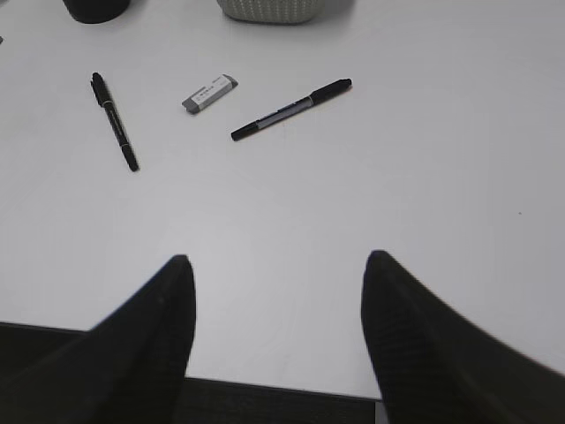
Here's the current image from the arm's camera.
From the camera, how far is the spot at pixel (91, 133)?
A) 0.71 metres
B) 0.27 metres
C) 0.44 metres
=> C
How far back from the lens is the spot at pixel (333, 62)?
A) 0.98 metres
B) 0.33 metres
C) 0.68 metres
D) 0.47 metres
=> D
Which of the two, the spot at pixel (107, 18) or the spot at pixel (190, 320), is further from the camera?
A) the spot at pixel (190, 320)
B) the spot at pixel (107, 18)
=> B
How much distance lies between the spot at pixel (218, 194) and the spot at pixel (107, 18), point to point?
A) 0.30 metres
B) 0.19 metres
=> A
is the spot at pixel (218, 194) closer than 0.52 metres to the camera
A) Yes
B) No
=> A
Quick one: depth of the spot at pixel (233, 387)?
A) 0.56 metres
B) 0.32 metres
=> B
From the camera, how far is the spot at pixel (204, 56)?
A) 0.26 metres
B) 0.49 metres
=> B
